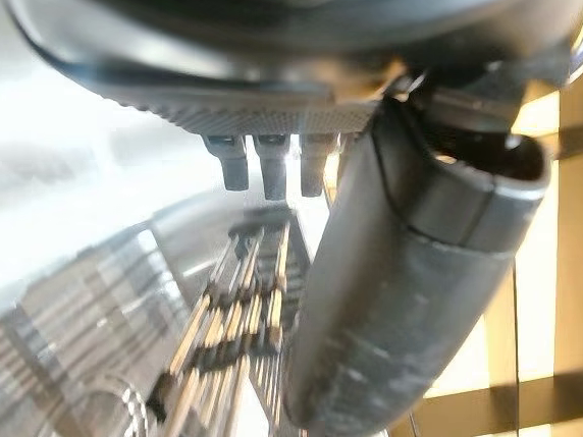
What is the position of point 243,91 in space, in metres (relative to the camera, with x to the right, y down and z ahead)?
(-0.009, -0.025, 0.060)

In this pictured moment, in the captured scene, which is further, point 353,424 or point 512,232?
point 353,424

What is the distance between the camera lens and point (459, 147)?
52 mm

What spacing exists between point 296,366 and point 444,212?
5.7 cm

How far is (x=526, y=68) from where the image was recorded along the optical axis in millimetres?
47

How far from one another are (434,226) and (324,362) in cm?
4.1

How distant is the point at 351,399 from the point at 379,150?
0.055 m

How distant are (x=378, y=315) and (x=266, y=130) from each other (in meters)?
0.057

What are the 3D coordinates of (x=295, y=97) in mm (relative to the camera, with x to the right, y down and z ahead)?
(1, -24, 61)

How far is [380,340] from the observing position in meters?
0.058

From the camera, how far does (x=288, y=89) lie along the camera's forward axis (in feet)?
0.189

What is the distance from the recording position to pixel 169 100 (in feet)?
0.212

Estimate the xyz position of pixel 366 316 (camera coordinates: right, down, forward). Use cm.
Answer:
(1.4, 1.8, 5.7)

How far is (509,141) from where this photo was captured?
50 millimetres

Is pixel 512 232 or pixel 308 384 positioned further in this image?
pixel 308 384

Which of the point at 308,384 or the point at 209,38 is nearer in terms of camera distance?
the point at 209,38

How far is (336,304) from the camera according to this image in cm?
6.2

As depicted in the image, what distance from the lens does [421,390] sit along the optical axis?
67 mm

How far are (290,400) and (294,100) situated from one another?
0.075 m

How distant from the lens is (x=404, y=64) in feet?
0.155
